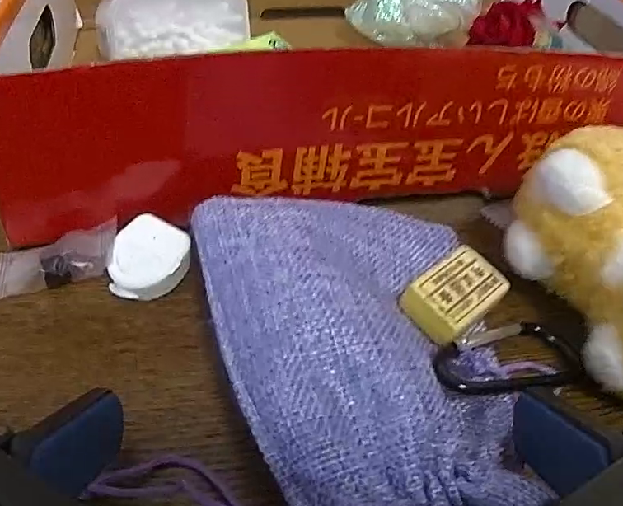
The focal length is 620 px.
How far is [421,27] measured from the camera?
330 millimetres

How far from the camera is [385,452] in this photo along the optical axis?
0.140 meters

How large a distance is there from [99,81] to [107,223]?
55mm

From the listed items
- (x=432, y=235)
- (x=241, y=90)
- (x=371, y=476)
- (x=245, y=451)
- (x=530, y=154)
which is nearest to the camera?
(x=371, y=476)

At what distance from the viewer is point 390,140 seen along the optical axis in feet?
0.689

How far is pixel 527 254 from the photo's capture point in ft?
0.623

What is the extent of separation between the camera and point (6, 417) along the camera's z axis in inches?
6.29

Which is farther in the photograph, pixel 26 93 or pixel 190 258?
pixel 190 258

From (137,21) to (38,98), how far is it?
0.102 meters

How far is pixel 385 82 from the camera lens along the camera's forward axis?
192mm

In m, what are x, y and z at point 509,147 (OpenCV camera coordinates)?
(0.076, -0.040, 0.226)

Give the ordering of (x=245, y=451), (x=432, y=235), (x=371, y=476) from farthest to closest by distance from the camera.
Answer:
(x=432, y=235) → (x=245, y=451) → (x=371, y=476)

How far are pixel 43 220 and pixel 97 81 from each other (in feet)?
0.189

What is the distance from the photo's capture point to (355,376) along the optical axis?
15.2cm

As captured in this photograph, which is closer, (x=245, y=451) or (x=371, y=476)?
(x=371, y=476)

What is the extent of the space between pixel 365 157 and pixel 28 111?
0.114 metres

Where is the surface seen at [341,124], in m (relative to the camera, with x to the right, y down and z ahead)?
(0.010, -0.042, 0.201)

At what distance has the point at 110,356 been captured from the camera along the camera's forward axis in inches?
7.09

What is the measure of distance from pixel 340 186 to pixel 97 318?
96 mm

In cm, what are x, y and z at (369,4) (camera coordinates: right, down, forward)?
(3.4, -14.5, 33.9)

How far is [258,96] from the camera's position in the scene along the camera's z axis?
18.5cm

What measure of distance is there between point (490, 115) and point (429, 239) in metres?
0.052
